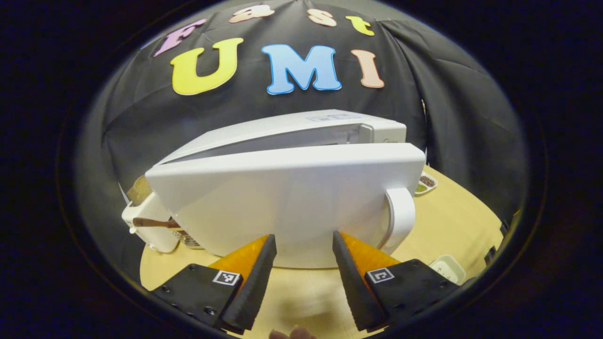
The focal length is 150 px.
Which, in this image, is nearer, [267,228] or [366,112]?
[267,228]

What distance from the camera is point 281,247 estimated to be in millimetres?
176

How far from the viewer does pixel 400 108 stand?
2.407 ft

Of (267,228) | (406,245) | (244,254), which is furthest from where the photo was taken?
(406,245)

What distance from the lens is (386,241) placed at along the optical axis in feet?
0.365

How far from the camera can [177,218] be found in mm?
170

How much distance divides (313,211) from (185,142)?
0.675 metres

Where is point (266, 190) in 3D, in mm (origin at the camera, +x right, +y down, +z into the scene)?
(-29, 18, 123)

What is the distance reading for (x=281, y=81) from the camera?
1.841 feet

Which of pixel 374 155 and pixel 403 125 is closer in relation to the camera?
pixel 374 155

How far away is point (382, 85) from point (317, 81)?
0.441 m

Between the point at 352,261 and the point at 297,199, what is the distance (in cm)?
7.4

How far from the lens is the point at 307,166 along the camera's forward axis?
0.358 feet

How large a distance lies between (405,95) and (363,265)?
1.107 meters

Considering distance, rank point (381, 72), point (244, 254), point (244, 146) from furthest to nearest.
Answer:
point (381, 72) > point (244, 146) > point (244, 254)

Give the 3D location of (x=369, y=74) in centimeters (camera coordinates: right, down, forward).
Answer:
(39.7, -64.0, 62.9)

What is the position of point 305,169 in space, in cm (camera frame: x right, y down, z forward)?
(0.3, -0.2, 11.0)

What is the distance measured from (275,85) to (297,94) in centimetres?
11.1

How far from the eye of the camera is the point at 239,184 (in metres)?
0.121

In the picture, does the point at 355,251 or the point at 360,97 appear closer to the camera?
the point at 355,251

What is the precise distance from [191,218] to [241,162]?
0.149m

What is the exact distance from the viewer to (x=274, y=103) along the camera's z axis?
0.601m

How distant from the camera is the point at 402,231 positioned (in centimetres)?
10.2
